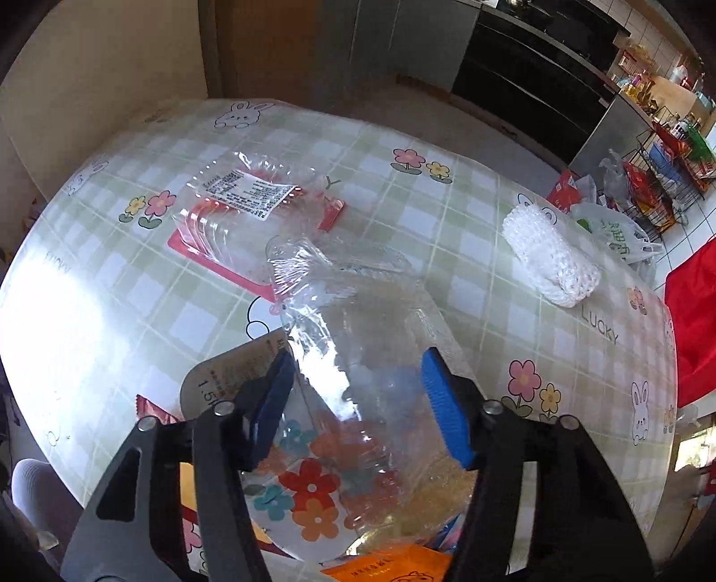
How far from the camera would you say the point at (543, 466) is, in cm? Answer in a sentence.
In camera coordinates, the point at (543, 466) has a depth of 5 centimetres.
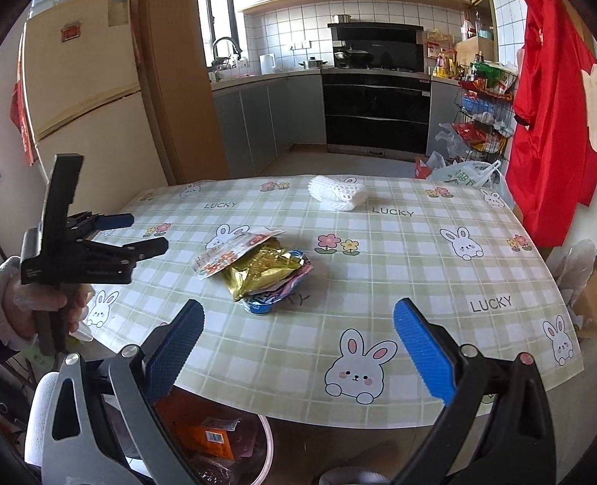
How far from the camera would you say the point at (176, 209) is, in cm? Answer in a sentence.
In camera coordinates, the point at (176, 209) has a depth of 60 centimetres.
